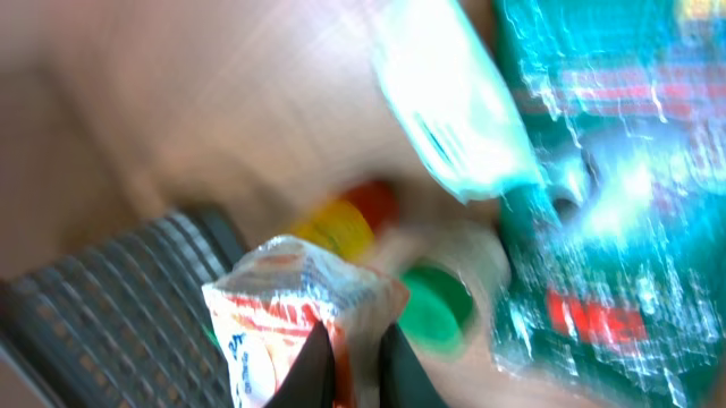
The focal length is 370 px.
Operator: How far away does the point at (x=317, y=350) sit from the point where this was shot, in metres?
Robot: It's about 0.074 m away.
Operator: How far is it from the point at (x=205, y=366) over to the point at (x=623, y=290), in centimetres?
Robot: Looks like 48.9 cm.
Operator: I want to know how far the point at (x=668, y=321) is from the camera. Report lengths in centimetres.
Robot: The depth is 22.6 cm.
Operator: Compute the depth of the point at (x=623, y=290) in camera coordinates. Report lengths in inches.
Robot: Its depth is about 9.2 in.
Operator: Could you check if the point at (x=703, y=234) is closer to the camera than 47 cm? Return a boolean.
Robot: true
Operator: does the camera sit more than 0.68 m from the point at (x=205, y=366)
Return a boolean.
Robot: false
